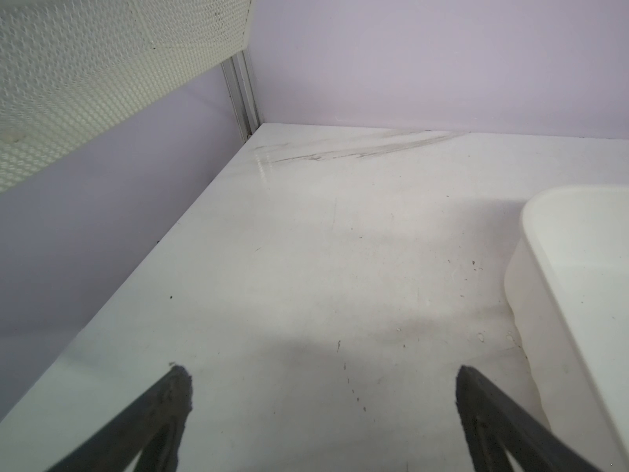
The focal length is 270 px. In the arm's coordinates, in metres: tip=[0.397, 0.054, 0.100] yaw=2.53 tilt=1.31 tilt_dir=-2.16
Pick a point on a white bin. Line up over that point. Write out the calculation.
White bin: pixel (536, 253)
Going straight down, the gripper lands at: (337, 445)
Gap right in the picture ≈ 0.112 m
Gap up in the picture ≈ 0.059 m
Picture right, in the arm's axes = (cos(yaw), sin(yaw)) = (cos(2.53), sin(2.53)) = (-0.819, 0.574)
Picture up, in the arm's axes = (-sin(yaw), cos(yaw)) = (-0.574, -0.819)
Move = gap right · picture right + gap up · picture up = 0.112 · (-0.819, 0.574) + 0.059 · (-0.574, -0.819) = (-0.126, 0.016) m
Target = tip + move = (0.397, 0.054) + (-0.126, 0.016) = (0.271, 0.070) m
Length of the move = √((-0.126)² + 0.016²) = 0.127 m
Lined up already (within 0.02 m)? 0.127 ≥ 0.02, so no
